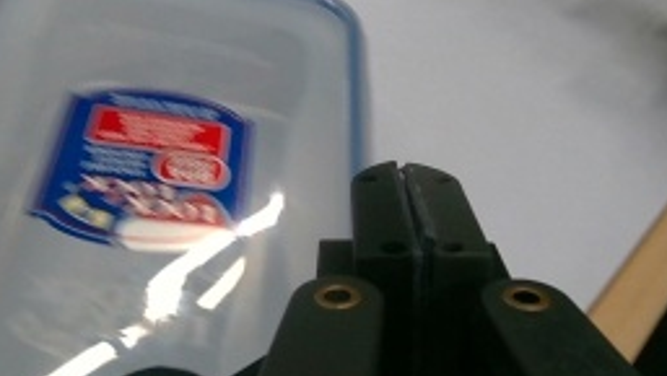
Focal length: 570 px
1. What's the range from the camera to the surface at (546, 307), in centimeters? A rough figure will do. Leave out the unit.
7
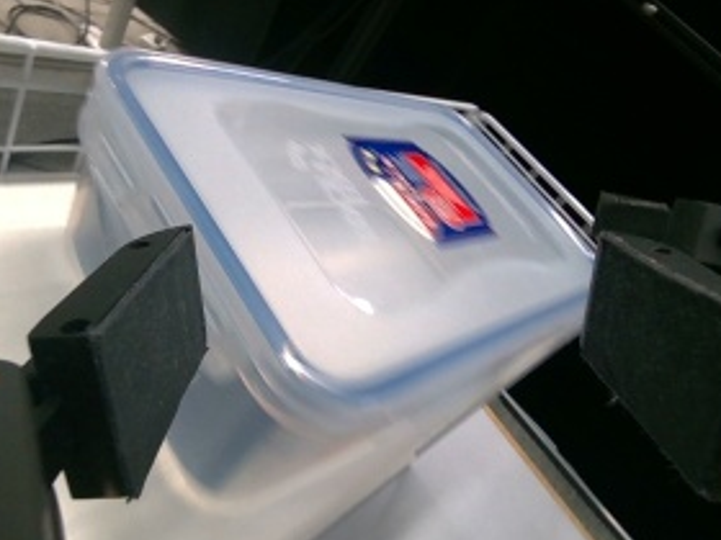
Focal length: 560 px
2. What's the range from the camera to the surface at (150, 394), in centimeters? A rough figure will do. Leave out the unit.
9
